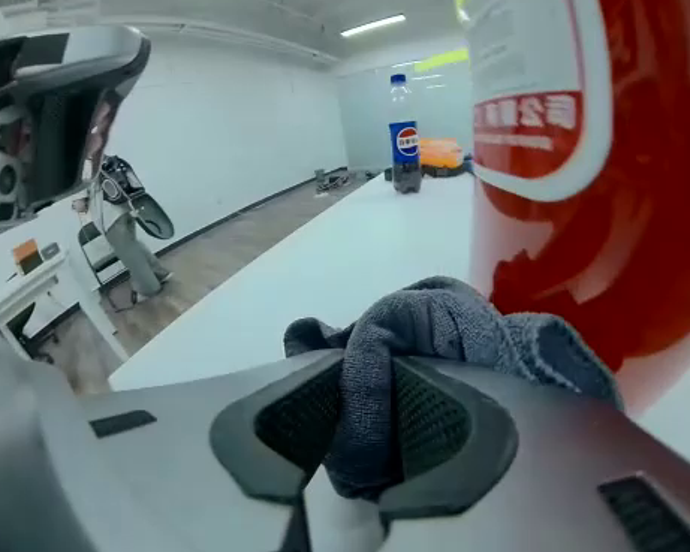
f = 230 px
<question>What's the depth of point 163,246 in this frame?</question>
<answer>The z-distance from the camera to point 163,246 is 263.4 centimeters.</answer>
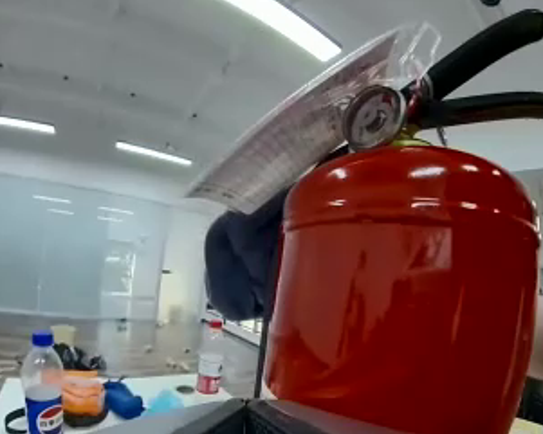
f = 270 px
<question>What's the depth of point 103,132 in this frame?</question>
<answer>The z-distance from the camera to point 103,132 is 452.5 centimeters.</answer>
